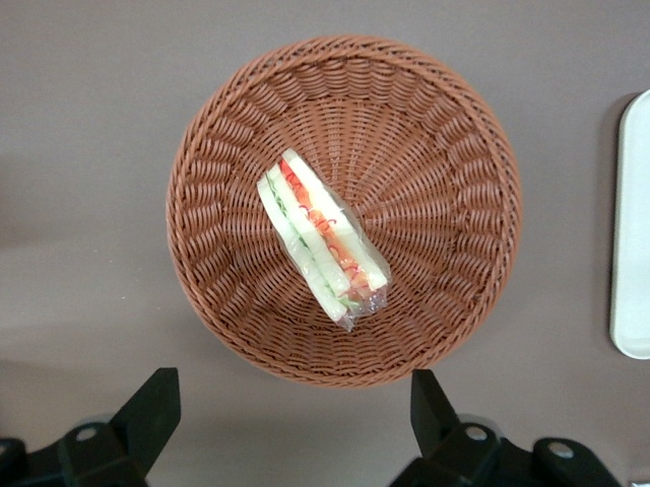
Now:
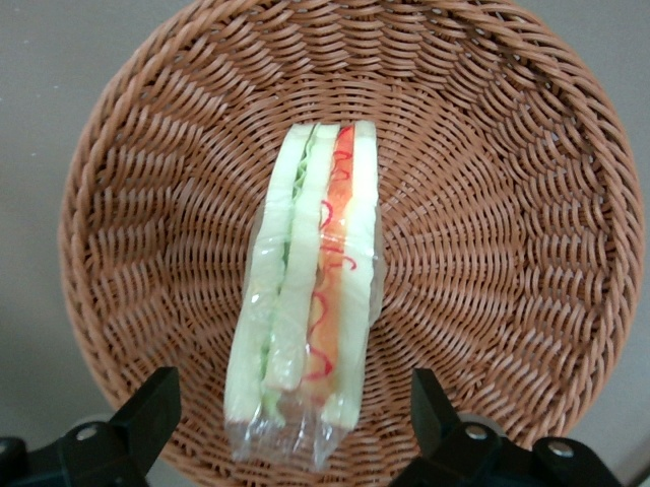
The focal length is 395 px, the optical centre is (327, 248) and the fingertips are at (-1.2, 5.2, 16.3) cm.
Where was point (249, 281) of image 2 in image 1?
[298, 266]
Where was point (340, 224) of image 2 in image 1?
[314, 209]
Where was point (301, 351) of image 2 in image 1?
[340, 272]
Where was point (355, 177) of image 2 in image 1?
[303, 181]
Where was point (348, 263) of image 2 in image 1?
[331, 222]
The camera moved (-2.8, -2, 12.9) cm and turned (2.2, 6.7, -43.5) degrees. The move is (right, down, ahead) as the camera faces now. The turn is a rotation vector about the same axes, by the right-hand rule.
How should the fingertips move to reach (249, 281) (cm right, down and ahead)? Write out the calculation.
In image 1: (298, 266)
Lens distortion: small
With the camera's turn undone = (298, 266) rotated by (-2.2, -6.7, 43.5) degrees = (245, 238)
Shift in y = 238 - 281 = -43 px
Pixels from centre = 238 - 248 = -10 px
Depth = (focal length * move down - pixels from centre * move ahead) / shift = (395 * (-2) - (-10) * 12.9) / (-43) = (-790 - (-129)) / (-43) = -661 / (-43) = 15.4 cm
Right of the camera = (x - centre x) * depth / focal length = (249 - 327) * 15.4 / 395 = -3.0 cm
Down from the camera = (y - centre y) * depth / focal length = (281 - 248) * 15.4 / 395 = 1.3 cm
Offset = (right, down, depth) - fingertips = (-3.0, 1.3, 15.4) - (-1.2, 5.2, 16.3) = (-1.8, -3.9, -0.9) cm
If I closed now, would that point be between the fingertips? no
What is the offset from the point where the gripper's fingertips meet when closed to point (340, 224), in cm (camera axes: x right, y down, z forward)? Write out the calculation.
In image 1: (314, 209)
Lens distortion: small
With the camera's turn undone = (314, 209) rotated by (-2.2, -6.7, 43.5) degrees = (297, 208)
Shift in x = 297 - 340 = -43 px
Pixels from centre = 297 - 327 = -30 px
Depth = (focal length * move right - pixels from centre * move ahead) / shift = (395 * (-2.8) - (-30) * 12.9) / (-43) = (-1106 - (-387)) / (-43) = -719 / (-43) = 16.7 cm
Right of the camera = (x - centre x) * depth / focal length = (340 - 327) * 16.7 / 395 = 0.5 cm
Down from the camera = (y - centre y) * depth / focal length = (224 - 248) * 16.7 / 395 = -1.0 cm
Offset = (right, down, depth) - fingertips = (0.5, -1.0, 16.7) - (-1.2, 5.2, 16.3) = (1.7, -6.2, 0.4) cm
If I closed now, would that point be between the fingertips? no
